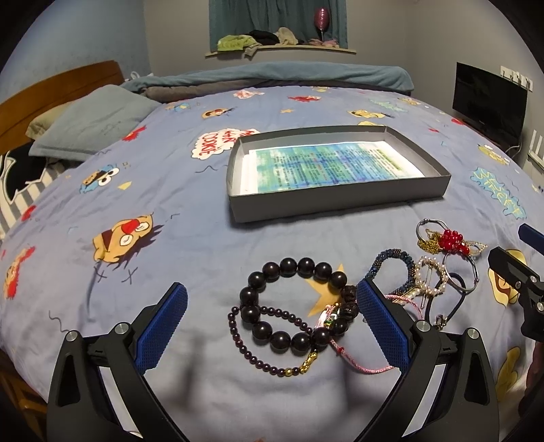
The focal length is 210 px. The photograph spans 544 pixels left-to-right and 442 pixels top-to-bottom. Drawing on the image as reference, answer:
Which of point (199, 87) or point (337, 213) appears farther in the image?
point (199, 87)

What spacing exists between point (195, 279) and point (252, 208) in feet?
0.298

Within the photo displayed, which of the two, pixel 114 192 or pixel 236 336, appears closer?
pixel 236 336

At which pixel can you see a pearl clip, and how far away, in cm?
(431, 279), 14.7 cm

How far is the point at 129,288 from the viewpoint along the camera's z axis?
0.164m

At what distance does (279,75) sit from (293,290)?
118.5 cm

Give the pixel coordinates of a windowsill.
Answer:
[282,46]

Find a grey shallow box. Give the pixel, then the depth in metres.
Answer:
(339,201), 0.216 metres

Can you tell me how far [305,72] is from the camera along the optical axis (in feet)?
3.110

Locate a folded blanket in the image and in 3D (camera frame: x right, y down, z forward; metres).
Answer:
[272, 75], at (0.004, -0.829, 0.950)

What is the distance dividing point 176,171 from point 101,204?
0.530 ft

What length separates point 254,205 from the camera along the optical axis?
212mm

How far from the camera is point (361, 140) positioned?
35.6 centimetres

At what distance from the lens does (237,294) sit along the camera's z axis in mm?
165

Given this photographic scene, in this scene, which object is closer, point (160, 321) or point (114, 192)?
point (160, 321)

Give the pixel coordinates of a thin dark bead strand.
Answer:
(258, 354)

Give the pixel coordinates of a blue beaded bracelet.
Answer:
[395, 269]

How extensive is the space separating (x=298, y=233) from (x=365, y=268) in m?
0.075

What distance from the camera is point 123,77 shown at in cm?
111.5

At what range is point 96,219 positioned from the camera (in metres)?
0.261

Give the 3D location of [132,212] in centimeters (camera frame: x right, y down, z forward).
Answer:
(-20.8, -1.8, 26.2)

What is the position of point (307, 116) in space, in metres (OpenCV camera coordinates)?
(0.097, -0.297, 0.514)

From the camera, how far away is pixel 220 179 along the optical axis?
11.86 inches
